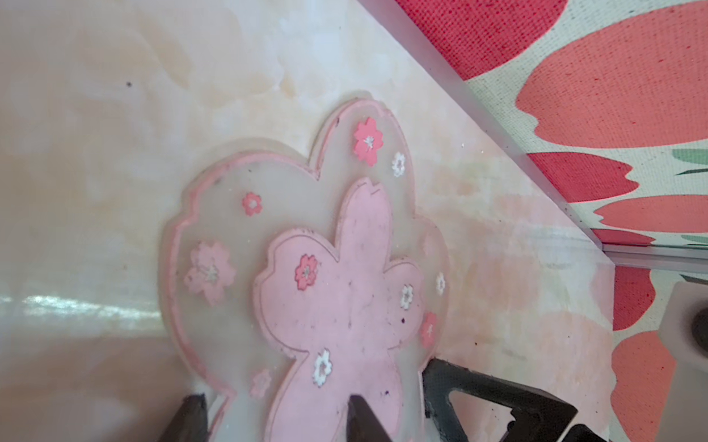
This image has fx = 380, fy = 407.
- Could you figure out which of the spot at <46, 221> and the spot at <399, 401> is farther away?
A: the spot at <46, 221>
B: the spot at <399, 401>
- B
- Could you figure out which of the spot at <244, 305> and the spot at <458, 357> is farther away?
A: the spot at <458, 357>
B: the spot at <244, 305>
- A
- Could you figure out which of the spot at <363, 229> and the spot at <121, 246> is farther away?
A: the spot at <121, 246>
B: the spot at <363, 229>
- B
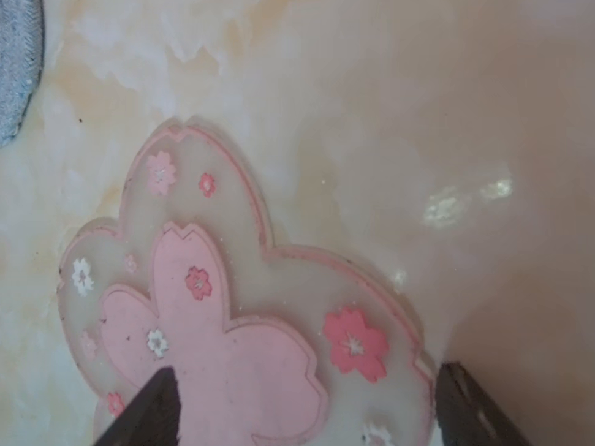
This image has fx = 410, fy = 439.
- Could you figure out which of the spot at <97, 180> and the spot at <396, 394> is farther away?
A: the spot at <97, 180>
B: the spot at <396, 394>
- A
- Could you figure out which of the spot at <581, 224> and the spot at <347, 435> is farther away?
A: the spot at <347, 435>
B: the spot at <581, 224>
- A
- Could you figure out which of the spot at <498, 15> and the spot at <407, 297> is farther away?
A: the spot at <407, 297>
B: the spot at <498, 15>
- A
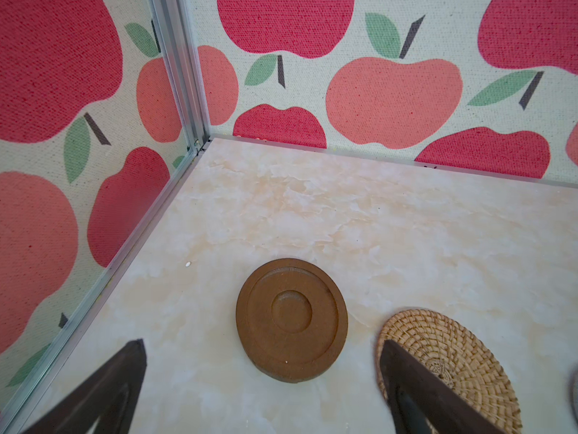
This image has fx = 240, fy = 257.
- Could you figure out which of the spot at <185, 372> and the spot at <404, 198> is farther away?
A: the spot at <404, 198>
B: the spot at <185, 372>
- A
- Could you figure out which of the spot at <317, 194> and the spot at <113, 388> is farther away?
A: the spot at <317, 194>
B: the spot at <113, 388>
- A
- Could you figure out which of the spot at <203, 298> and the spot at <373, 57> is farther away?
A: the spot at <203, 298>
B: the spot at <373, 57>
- B
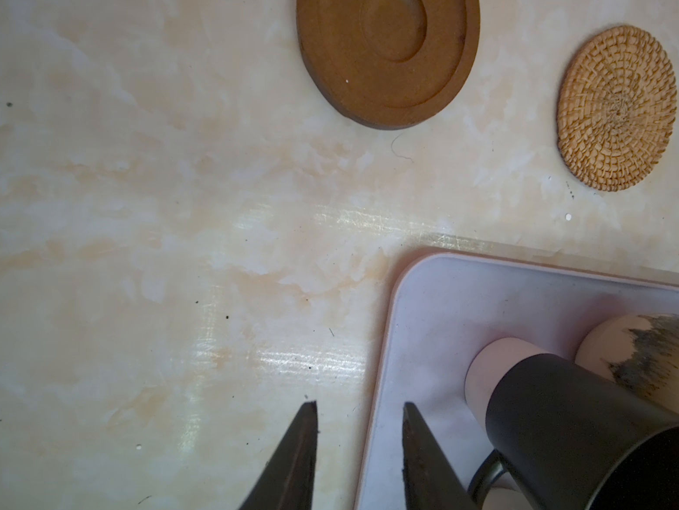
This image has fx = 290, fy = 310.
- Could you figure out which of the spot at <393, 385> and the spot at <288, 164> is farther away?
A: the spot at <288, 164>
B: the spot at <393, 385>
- B
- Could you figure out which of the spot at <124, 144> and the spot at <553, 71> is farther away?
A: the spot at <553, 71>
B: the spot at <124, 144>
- A
